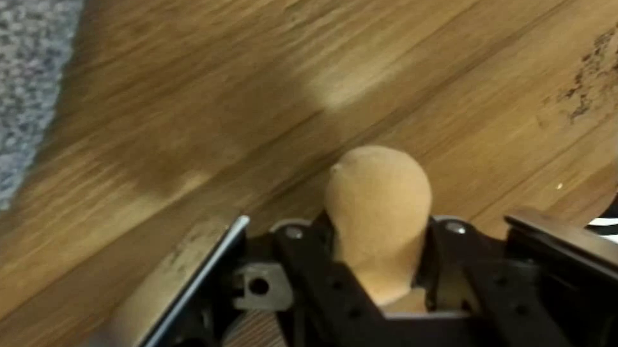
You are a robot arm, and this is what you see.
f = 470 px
Operator: Is pixel x=236, y=286 nearer the camera than the brown toy at x=380, y=194, or is it the reverse?
Robot: Pixel x=236, y=286
Operator: What's the range from the camera to pixel x=151, y=235? (Unit: inches) Roughly is fine.
Robot: 6 inches
Operator: How far from the camera would you say pixel x=401, y=97 is? (Unit: inches) Roughly is fine.
Robot: 7 inches
